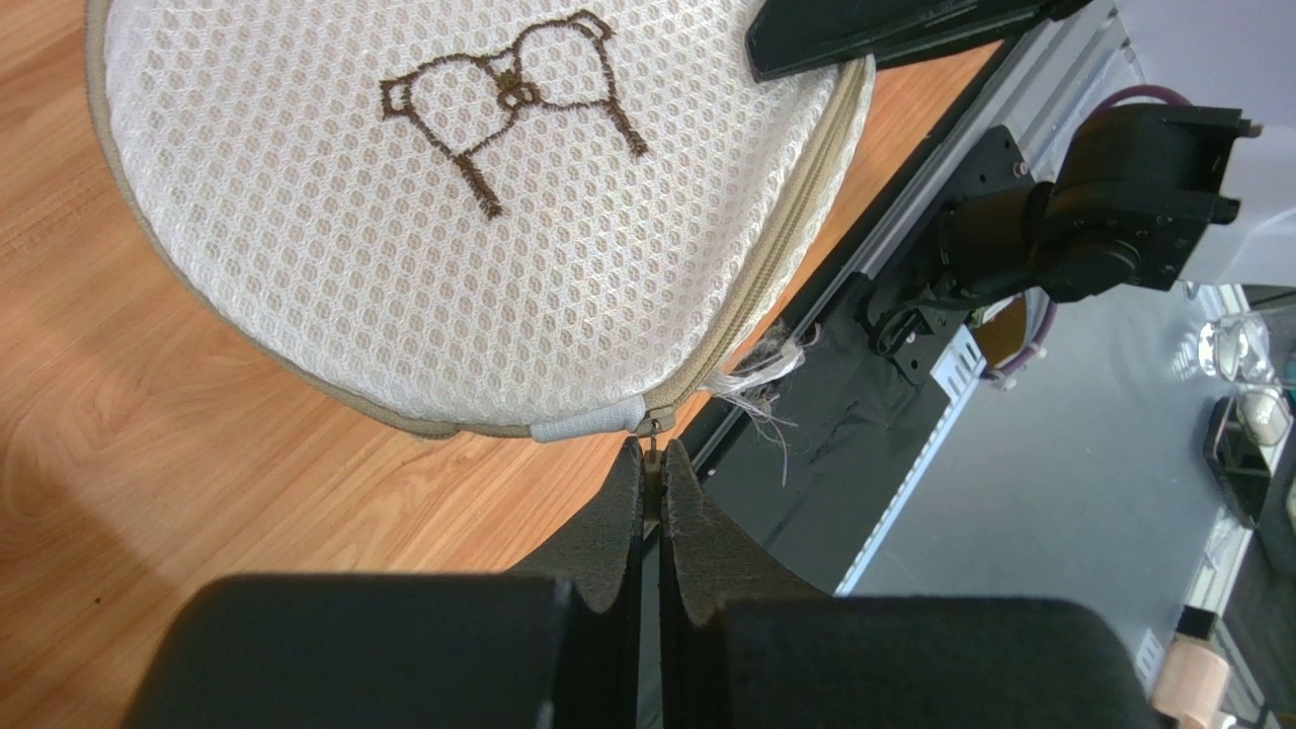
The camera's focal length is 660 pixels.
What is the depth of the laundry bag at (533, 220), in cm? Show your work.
Real span ≈ 14.7 cm
Edges: (139, 220), (822, 220)
Apparent span = 822 - 139 = 683 px
Depth = focal length · real span / apparent span = 660 · 14.7 / 683 = 14.2 cm
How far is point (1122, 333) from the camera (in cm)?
56.1
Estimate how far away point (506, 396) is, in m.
0.139
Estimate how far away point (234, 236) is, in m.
0.135
